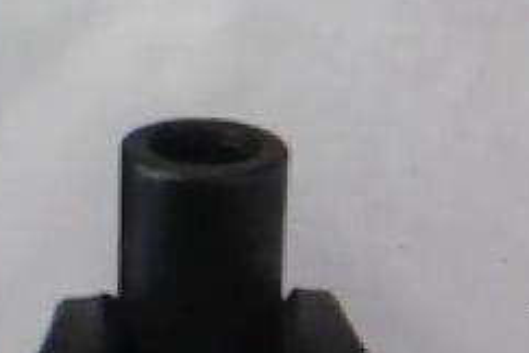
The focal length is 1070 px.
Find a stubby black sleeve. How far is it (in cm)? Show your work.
Position in the image: (199, 201)
Opposite edges: (119, 294), (282, 298)
Size in pixels = √((282 − 119)² + (298 − 294)²) = 163 px
Actual size ≈ 1.7 cm
Distance = focal length × actual size ÷ size in pixels = 1070 × 1.7 ÷ 163 = 11.2 cm
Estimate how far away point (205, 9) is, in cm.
47.0
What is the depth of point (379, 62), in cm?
41.7
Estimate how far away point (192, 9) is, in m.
0.474
